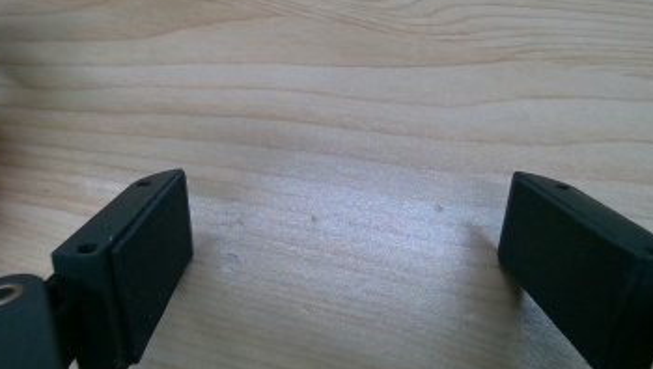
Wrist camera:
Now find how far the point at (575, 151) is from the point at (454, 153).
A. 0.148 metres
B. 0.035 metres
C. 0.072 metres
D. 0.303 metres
B
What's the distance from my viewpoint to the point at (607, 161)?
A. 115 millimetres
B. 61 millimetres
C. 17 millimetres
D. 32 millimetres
A
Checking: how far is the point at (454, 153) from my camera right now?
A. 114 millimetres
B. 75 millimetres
A
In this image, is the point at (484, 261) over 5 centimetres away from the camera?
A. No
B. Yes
B
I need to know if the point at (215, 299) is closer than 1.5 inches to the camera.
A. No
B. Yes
A
